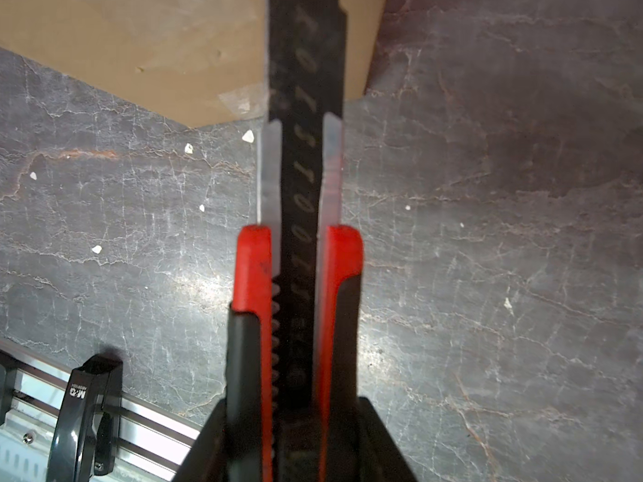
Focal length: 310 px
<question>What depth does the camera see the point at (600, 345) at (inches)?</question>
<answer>9.4 in</answer>
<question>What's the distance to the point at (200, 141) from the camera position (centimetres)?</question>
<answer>23.0 cm</answer>
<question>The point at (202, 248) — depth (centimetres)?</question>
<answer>24.2 cm</answer>
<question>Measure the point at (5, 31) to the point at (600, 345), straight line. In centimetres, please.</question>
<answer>35.0 cm</answer>
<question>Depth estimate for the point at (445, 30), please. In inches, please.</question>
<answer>8.4 in</answer>
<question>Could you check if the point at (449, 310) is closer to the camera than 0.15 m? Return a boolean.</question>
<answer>false</answer>
